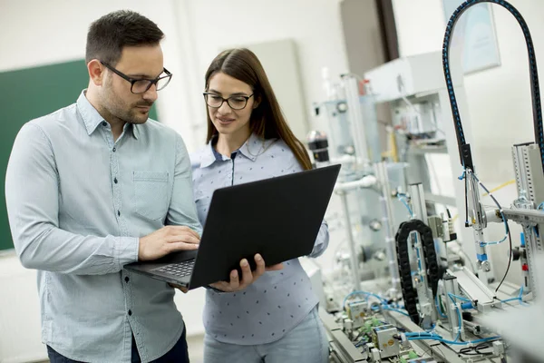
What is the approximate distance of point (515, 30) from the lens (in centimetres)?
232

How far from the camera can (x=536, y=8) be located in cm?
213

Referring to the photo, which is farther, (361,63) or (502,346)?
(361,63)

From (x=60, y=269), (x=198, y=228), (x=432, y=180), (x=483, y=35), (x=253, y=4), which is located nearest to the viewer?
(x=60, y=269)

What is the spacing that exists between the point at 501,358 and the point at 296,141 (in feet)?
2.76

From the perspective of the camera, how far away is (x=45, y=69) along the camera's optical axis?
3664 millimetres

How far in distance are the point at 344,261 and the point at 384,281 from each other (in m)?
0.27

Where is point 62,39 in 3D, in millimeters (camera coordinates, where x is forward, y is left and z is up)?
(3729, 1542, 1043)

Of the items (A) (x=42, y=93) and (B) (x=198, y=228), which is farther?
(A) (x=42, y=93)

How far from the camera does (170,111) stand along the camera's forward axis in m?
3.88

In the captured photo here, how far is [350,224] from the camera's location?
2613mm

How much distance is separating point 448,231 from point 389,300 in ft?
1.79

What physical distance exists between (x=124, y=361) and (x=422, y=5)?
116 inches

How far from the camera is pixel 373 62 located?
3.94m

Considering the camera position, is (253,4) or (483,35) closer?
(483,35)

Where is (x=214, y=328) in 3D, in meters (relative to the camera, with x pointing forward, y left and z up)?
(1.47, 0.17, -0.43)

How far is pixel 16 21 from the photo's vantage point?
12.1 feet

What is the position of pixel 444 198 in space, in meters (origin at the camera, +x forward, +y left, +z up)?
(2.52, -0.86, -0.08)

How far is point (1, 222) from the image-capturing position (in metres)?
3.59

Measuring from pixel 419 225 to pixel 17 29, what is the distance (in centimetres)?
327

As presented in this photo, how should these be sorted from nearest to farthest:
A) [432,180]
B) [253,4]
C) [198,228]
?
1. [198,228]
2. [432,180]
3. [253,4]

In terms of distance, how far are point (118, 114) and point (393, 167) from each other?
1652 millimetres

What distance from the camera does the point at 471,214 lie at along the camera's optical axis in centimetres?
141
